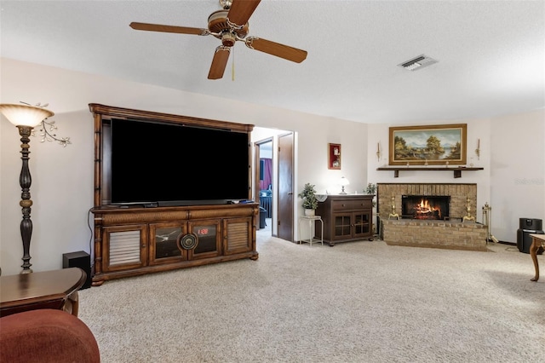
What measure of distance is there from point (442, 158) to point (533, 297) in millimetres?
3572

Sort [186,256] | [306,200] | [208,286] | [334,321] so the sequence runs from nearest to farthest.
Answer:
[334,321] < [208,286] < [186,256] < [306,200]

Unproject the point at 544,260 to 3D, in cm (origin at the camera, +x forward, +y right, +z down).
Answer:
(416, 423, 122)

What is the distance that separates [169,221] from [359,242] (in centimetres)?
360

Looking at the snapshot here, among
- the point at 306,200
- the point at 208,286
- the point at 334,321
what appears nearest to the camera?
the point at 334,321

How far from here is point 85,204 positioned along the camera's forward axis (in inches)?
127

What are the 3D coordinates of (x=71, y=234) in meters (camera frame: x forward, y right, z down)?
(3.15, -2.36, 0.63)

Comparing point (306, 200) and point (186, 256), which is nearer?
point (186, 256)

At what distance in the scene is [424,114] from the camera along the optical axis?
5207 millimetres

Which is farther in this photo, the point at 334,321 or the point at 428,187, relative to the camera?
the point at 428,187

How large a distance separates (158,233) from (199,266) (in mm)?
714

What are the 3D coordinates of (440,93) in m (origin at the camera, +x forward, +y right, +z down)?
(3.96, 2.49, -1.30)

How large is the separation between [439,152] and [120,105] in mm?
5974

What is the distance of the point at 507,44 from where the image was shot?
8.34 ft

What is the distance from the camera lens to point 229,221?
383 cm

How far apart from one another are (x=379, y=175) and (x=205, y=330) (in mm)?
5043

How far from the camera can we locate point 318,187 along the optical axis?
5375mm

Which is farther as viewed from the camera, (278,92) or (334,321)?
(278,92)

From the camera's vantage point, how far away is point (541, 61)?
289 centimetres

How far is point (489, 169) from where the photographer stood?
5.49 m

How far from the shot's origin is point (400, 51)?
271 centimetres

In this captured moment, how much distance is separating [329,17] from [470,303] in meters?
2.88

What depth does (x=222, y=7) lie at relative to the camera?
6.60 ft
